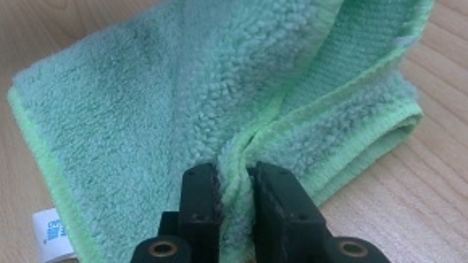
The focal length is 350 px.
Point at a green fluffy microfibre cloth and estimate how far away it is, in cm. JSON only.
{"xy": [186, 84], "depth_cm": 10.8}
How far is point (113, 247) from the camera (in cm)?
10.6
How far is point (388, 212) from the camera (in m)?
0.111
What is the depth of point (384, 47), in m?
0.101
